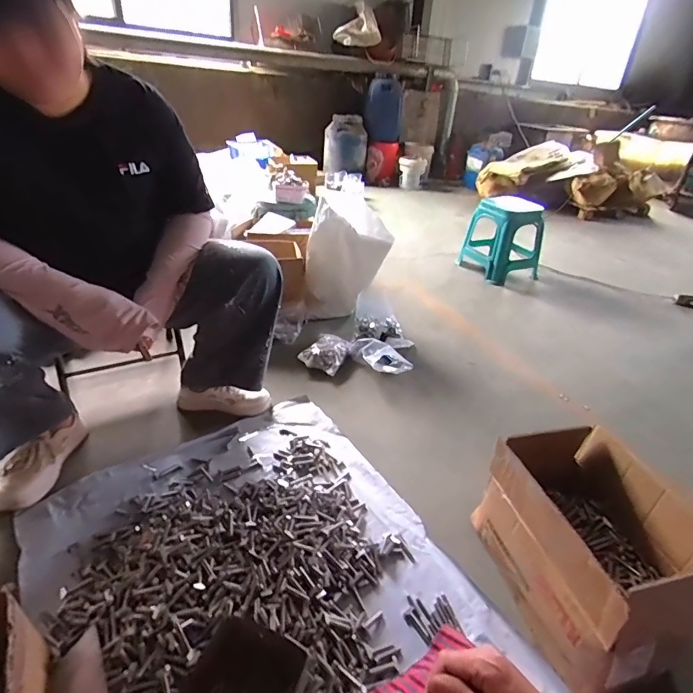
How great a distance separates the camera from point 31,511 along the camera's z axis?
0.994 meters

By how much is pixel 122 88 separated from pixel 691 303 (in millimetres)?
2599

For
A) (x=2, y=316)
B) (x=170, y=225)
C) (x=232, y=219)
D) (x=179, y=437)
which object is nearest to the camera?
(x=2, y=316)

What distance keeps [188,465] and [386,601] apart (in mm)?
572

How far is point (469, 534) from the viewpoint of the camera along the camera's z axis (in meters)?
1.081

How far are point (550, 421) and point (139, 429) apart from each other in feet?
4.286

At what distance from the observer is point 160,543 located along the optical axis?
829 mm

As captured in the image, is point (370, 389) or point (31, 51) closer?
point (31, 51)

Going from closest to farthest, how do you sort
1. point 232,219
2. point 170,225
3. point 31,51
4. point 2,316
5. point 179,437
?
point 31,51 < point 2,316 < point 170,225 < point 179,437 < point 232,219

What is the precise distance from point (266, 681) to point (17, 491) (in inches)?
28.23

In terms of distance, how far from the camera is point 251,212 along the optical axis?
225.4cm

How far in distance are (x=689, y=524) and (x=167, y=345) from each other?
153.9 cm

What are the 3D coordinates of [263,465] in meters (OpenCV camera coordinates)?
(-0.206, 0.296, 1.112)

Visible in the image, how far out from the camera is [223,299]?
1.073m

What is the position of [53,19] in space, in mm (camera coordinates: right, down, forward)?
(-458, -514, 662)

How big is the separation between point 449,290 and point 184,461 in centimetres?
126.5

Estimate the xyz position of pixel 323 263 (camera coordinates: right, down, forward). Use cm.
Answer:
(-9.0, -35.1, 176.7)

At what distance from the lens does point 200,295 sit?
1.088m

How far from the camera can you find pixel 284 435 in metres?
1.209

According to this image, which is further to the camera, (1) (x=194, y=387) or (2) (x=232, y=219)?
(2) (x=232, y=219)

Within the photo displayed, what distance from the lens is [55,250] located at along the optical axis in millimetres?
931

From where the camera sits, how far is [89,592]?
2.721 feet

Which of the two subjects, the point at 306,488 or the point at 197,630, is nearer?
the point at 197,630
